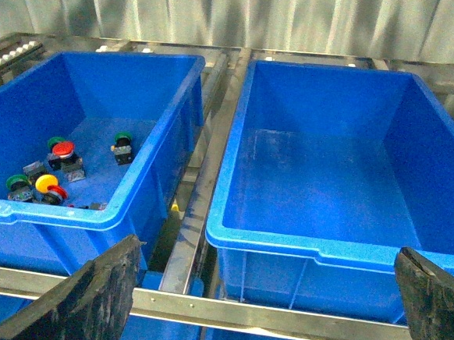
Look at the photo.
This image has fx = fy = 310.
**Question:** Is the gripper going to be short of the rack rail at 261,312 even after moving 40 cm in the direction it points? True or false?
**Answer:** False.

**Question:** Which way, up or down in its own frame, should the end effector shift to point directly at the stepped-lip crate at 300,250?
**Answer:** To aim directly at the stepped-lip crate at 300,250, the end effector must shift, in its own frame, down.

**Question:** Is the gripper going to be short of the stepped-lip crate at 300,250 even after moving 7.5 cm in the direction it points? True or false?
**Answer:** True.

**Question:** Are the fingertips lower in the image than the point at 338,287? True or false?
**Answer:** False.

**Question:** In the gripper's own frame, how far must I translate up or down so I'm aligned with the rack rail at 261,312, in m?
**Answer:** In the gripper's own frame, the vertical correction needed to align with the rack rail at 261,312 is 0.280 m down.

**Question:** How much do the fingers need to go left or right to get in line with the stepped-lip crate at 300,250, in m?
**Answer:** Roughly 0.055 m right for the stepped-lip crate at 300,250.

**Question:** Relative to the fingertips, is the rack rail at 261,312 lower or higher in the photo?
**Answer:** The rack rail at 261,312 is lower in the photo.

